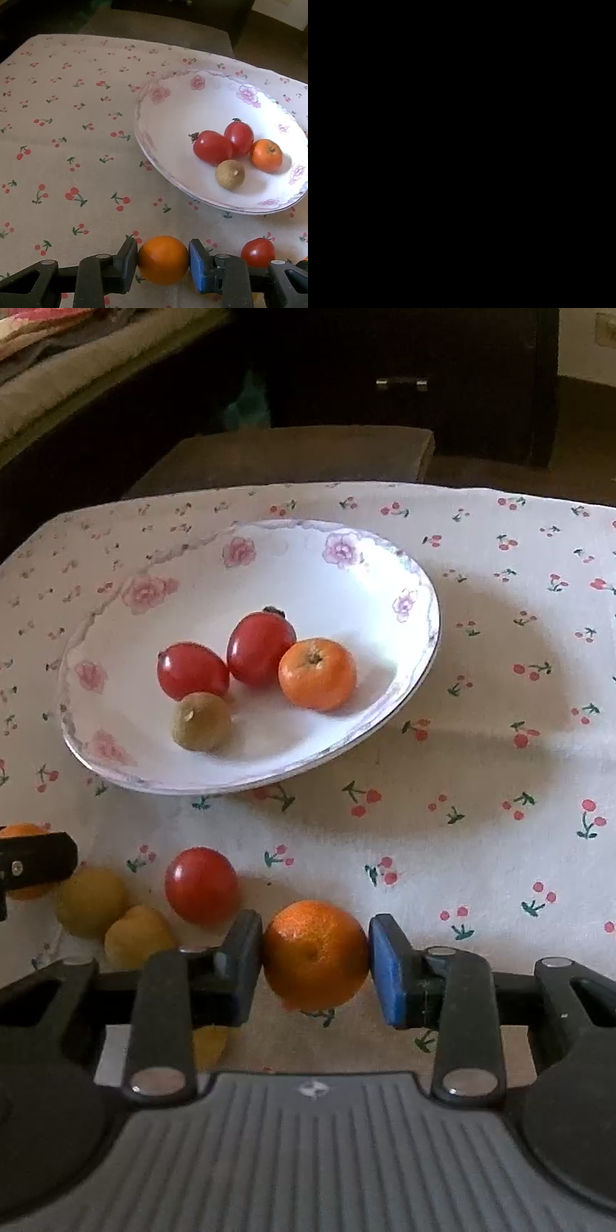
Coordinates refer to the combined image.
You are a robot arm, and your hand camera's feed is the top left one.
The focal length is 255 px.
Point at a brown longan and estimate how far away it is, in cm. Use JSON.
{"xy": [229, 175], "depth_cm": 20.4}
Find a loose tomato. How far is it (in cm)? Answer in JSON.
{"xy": [258, 252], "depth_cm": 18.0}
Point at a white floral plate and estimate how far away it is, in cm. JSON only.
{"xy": [294, 194], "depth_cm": 20.3}
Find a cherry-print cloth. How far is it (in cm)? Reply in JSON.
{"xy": [29, 167], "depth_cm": 20.2}
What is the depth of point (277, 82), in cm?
35.7
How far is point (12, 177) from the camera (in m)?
0.193
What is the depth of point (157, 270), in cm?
13.9
